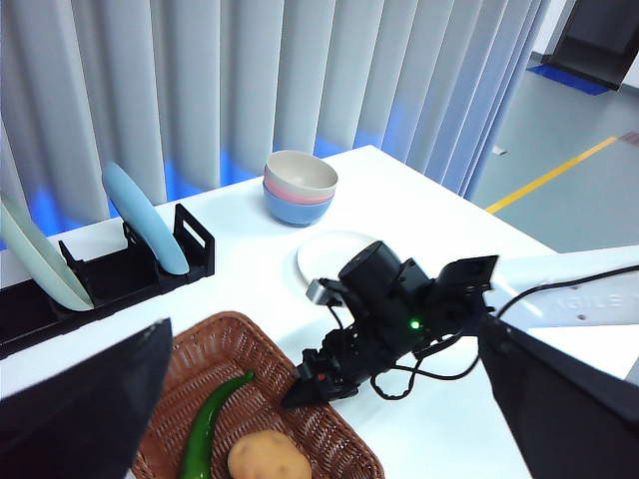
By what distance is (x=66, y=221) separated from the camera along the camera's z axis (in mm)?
826

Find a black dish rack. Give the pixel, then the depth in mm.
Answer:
(110, 274), 709 mm

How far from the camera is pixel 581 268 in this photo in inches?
15.67

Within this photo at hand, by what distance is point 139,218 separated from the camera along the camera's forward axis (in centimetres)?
62.6

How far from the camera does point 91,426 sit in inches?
3.62

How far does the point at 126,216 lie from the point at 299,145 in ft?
1.795

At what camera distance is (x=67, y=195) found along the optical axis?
79.0cm

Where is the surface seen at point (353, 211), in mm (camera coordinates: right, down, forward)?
(61, -66, 1019)

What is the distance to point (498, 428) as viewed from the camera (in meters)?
0.637

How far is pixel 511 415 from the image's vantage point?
11.5 centimetres

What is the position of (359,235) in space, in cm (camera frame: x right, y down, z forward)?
(6.7, -1.1, 92.1)

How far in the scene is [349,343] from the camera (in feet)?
1.622

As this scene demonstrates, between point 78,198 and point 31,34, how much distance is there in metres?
0.281

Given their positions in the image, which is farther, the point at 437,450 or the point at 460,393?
the point at 460,393

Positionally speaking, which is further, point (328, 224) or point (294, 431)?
point (328, 224)

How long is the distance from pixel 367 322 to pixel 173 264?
1.172ft

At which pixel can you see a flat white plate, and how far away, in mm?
(334,255), 866 mm

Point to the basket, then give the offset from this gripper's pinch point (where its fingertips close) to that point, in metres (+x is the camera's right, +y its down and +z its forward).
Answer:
(250,400), offset (-0.099, 0.180, 0.453)

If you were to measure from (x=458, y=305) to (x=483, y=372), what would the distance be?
34.3 centimetres

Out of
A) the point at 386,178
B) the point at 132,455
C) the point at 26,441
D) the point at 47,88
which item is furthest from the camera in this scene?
the point at 386,178
